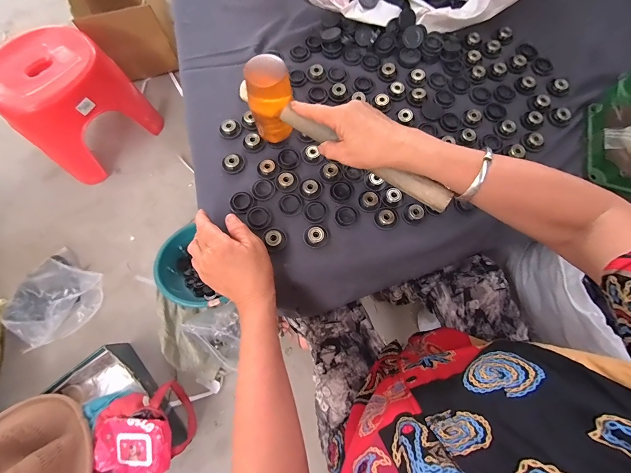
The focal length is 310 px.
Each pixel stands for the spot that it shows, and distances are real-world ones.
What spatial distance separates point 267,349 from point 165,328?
0.58 metres

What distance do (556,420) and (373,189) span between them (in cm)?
31.5

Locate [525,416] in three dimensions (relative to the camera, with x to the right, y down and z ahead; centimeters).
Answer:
(16.3, 13.9, 23.7)

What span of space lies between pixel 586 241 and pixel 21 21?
6.516ft

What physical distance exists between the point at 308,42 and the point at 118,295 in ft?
2.57

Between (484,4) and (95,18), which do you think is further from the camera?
(95,18)

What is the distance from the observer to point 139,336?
2.765ft

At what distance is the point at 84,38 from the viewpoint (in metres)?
0.82

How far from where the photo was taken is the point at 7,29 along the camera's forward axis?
1.22 metres

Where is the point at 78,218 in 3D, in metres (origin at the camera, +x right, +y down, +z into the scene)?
(-0.733, -0.056, 0.945)

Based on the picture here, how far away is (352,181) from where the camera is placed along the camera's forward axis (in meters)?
0.45

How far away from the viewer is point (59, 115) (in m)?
0.84

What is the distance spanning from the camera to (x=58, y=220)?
3.101 feet

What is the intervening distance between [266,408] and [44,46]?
104.9cm

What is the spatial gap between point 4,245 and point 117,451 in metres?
0.72

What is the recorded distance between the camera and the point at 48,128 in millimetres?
835

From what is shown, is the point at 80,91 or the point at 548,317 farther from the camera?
the point at 80,91

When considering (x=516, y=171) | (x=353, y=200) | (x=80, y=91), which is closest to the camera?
(x=516, y=171)

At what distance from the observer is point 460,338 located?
504 millimetres

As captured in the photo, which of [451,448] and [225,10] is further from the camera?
[225,10]

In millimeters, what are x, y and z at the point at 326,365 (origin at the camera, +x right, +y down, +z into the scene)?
(17, 199, 473)

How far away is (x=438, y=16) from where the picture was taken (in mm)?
503

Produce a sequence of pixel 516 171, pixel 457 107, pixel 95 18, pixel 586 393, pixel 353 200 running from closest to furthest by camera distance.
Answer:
1. pixel 586 393
2. pixel 516 171
3. pixel 353 200
4. pixel 457 107
5. pixel 95 18
